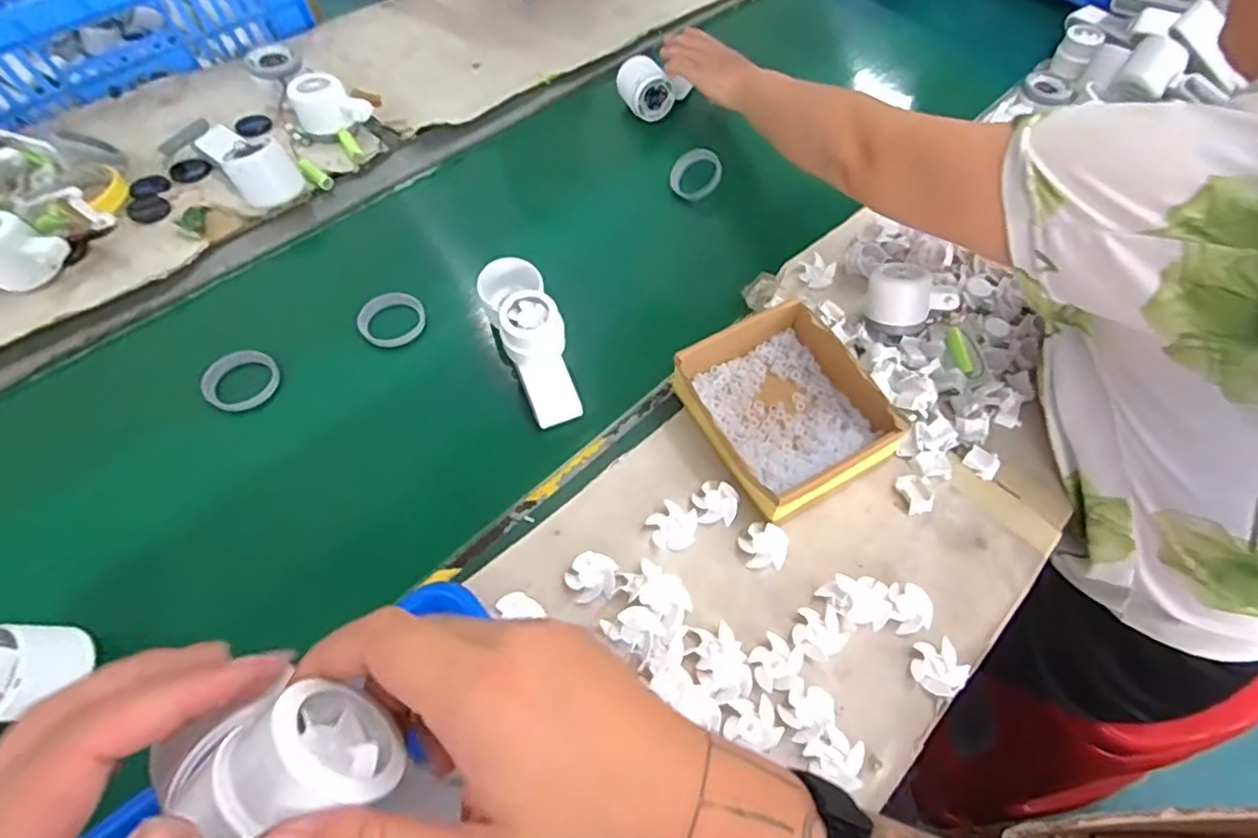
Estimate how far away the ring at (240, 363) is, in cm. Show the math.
Opposite edges: (199, 382), (281, 382)
Real size: about 7.4 cm
Size in pixels = 281 - 199 = 82 px
Focal length: about 660 px
Depth = focal length * real size / size in pixels = 660 * 7.4 / 82 = 59.6 cm
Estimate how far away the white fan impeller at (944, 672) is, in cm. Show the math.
Opposite edges: (913, 642), (955, 694)
Real size: about 4.9 cm
Size in pixels = sqrt((955 - 913)^2 + (694 - 642)^2) = 67 px
Depth = focal length * real size / size in pixels = 660 * 4.9 / 67 = 48.3 cm
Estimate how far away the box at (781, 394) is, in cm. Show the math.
Opposite edges: (732, 324), (843, 486)
Real size: about 17.0 cm
Size in pixels = sqrt((843 - 732)^2 + (486 - 324)^2) = 196 px
Depth = focal length * real size / size in pixels = 660 * 17.0 / 196 = 57.2 cm
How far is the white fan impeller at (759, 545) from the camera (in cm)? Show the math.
Opposite edges: (736, 542), (789, 542)
Real size: about 4.2 cm
Size in pixels = 789 - 736 = 53 px
Depth = focal length * real size / size in pixels = 660 * 4.2 / 53 = 52.3 cm
